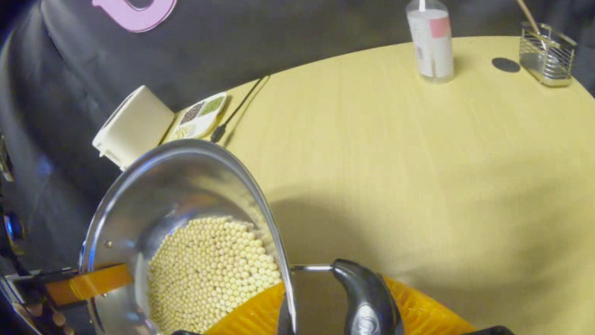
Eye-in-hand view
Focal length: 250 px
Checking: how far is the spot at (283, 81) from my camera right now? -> 53.8 centimetres
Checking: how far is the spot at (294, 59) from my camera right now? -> 54.0 centimetres
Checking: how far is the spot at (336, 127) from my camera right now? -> 36.5 centimetres
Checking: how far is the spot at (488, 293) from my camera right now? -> 14.5 centimetres
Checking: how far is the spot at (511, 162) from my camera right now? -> 20.4 centimetres
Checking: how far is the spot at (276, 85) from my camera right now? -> 53.9 centimetres
